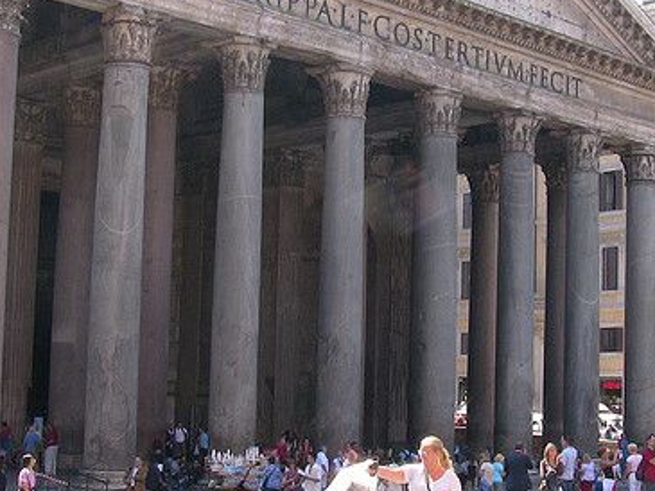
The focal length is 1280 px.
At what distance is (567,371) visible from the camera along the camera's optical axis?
2760cm

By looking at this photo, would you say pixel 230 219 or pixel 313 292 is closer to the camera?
pixel 230 219

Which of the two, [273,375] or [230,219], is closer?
[230,219]

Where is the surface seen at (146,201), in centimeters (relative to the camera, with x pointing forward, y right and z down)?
(2355, -329, -80)

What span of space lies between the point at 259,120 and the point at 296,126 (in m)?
8.57

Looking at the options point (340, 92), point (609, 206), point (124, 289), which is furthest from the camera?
point (609, 206)

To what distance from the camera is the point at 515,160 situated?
26.6 m

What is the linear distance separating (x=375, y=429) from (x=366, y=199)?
5.81m

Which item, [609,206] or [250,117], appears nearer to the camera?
[250,117]

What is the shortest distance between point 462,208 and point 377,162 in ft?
50.3

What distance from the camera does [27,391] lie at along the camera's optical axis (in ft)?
89.6

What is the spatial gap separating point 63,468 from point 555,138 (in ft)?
45.6

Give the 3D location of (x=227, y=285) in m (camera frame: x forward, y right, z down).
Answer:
(21.25, -1.65, 0.66)

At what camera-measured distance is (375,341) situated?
108 feet

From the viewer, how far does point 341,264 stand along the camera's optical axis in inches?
899

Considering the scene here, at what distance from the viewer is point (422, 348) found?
24.9 meters

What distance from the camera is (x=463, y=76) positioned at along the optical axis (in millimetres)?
25564

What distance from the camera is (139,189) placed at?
20073 mm

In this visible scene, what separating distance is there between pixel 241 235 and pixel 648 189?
12.4 metres

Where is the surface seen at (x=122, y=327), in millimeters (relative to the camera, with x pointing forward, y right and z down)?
(19748, -3108, 1242)

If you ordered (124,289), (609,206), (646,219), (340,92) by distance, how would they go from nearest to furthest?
(124,289) → (340,92) → (646,219) → (609,206)

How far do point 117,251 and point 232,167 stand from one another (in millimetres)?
2691

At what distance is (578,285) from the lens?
1088 inches
